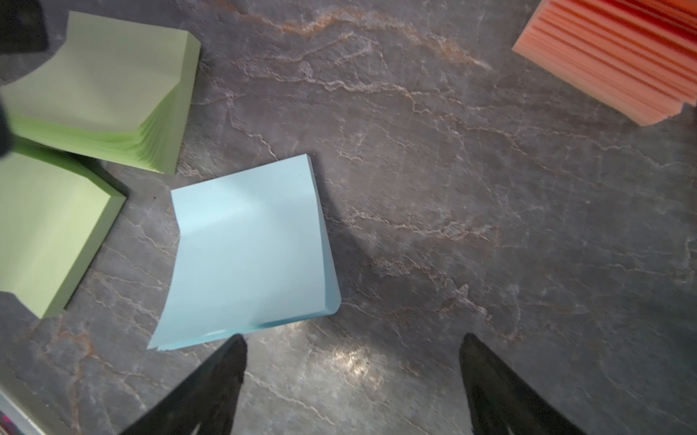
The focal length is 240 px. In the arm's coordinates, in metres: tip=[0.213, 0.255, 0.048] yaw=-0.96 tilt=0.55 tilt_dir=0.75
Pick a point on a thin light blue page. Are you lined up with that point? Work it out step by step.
Thin light blue page: at (255, 275)
Going straight down, the gripper lands at: (357, 316)
Offset right in the picture: about -0.048 m
Offset up in the picture: about 0.022 m
Picture right, in the arm's axes = (cos(yaw), sin(yaw)) = (cos(-0.96), sin(-0.96)) = (0.574, -0.819)
Picture up, in the arm's axes = (-sin(yaw), cos(yaw)) = (0.819, 0.574)
Move = offset right * picture right + offset up * picture up = -0.048 * (0.574, -0.819) + 0.022 * (0.819, 0.574) = (-0.010, 0.052) m
Target = tip + move = (0.213, 0.255) + (-0.010, 0.052) = (0.203, 0.307) m
Distance to move = sqrt((-0.010)^2 + 0.052^2) = 0.053 m
Lined up (within 0.02 m)? 0.053 >= 0.02, so no
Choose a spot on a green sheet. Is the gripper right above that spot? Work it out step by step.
Green sheet: at (61, 206)
Going straight down, the gripper lands at: (357, 316)
Offset right in the picture: about -0.168 m
Offset up in the picture: about 0.054 m
Picture right, in the arm's axes = (cos(yaw), sin(yaw)) = (cos(-0.96), sin(-0.96)) = (0.574, -0.819)
Picture up, in the arm's axes = (-sin(yaw), cos(yaw)) = (0.819, 0.574)
Move = offset right * picture right + offset up * picture up = -0.168 * (0.574, -0.819) + 0.054 * (0.819, 0.574) = (-0.052, 0.169) m
Target = tip + move = (0.213, 0.255) + (-0.052, 0.169) = (0.161, 0.424) m
Distance to move = sqrt((-0.052)^2 + 0.169^2) = 0.177 m
Lined up (within 0.02 m)? 0.177 >= 0.02, so no
